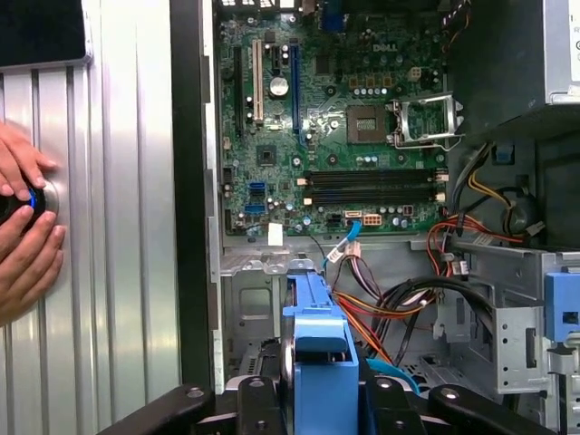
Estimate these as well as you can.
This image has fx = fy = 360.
Q: Depth reading at the point at (225, 214)?
A: 396 mm
Q: Depth reading at the point at (570, 265)?
A: 249 mm
Q: Depth reading at the disk @ (316, 362)?
A: 113 mm
Q: Depth reading at the point at (99, 111)?
A: 413 mm
Q: Depth reading at the point at (297, 251)?
A: 398 mm
Q: Depth reading at the point at (507, 279)?
A: 292 mm
Q: The point at (185, 172) or the point at (420, 280), farther from camera?
A: the point at (420, 280)
